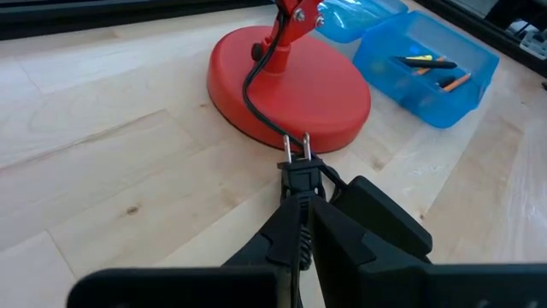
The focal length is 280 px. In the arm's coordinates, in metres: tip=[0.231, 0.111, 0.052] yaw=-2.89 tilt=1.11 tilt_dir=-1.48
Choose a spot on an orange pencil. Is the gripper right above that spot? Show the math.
Orange pencil: at (466, 77)
Going straight down, the gripper lands at: (259, 261)
Error right in the picture ≈ 0.268 m
Error up in the picture ≈ 0.267 m
Picture right, in the arm's axes = (cos(yaw), sin(yaw)) = (cos(-2.89), sin(-2.89)) = (-0.969, -0.249)
Picture up, in the arm's axes = (-sin(yaw), cos(yaw)) = (0.249, -0.969)
Move = error right × picture right + error up × picture up = 0.268 × (-0.969, -0.249) + 0.267 × (0.249, -0.969) = (-0.193, -0.325) m
Goal = tip + move = (0.231, 0.111) + (-0.193, -0.325) = (0.038, -0.214) m
Length of the move = √((-0.193)² + (-0.325)²) = 0.378 m
Lined up (within 0.02 m)? 0.378 ≥ 0.02, so no
